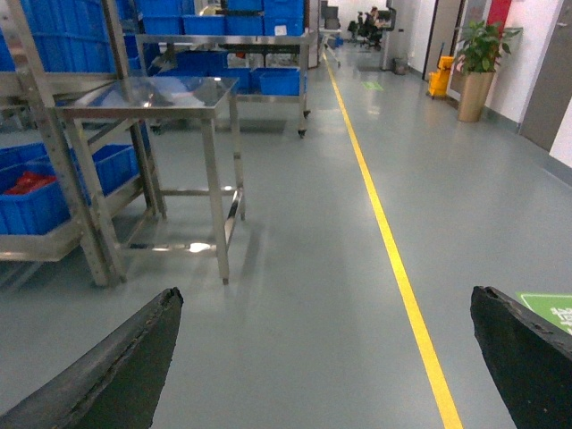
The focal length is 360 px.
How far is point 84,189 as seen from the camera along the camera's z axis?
1.394 meters

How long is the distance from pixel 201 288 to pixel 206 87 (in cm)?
87.5

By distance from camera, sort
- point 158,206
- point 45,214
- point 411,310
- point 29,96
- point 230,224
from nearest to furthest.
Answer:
point 29,96, point 45,214, point 411,310, point 230,224, point 158,206

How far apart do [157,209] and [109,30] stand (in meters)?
0.929

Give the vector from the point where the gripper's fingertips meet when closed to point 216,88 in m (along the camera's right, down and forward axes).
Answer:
(-0.326, -0.586, 1.400)

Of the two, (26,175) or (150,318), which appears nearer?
(150,318)

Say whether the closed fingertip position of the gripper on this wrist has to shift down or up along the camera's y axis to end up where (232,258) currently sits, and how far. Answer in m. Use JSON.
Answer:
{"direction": "down", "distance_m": 0.160}

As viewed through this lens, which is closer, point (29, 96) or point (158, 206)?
point (29, 96)

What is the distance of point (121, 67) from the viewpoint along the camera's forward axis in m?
1.694

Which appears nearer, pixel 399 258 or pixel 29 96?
pixel 29 96

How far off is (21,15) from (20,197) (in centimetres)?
56.8

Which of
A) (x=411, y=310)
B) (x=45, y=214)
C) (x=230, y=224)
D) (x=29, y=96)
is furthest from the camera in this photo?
(x=230, y=224)

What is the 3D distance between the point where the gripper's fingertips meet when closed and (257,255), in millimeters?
1729

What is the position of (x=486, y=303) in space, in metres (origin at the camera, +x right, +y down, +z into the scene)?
(0.052, 0.022, 0.095)

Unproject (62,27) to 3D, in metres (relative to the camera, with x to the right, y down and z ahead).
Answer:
(-0.903, -0.766, 1.402)

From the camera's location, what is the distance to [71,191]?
52.31 inches

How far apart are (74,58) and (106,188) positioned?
23.51 inches

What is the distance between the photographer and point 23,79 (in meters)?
1.115

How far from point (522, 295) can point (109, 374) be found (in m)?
1.864

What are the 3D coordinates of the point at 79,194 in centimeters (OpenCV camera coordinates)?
(-80.8, -10.5, 135.3)

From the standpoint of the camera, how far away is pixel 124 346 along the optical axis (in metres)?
0.074

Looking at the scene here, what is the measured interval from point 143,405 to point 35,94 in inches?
55.01

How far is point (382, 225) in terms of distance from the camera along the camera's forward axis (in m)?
2.081

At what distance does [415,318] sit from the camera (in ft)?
4.756

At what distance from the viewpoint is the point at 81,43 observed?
1.510 m

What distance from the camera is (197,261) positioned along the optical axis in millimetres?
1760

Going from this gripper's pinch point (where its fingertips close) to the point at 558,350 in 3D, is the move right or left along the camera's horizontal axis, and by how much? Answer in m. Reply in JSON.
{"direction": "right", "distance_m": 0.047}
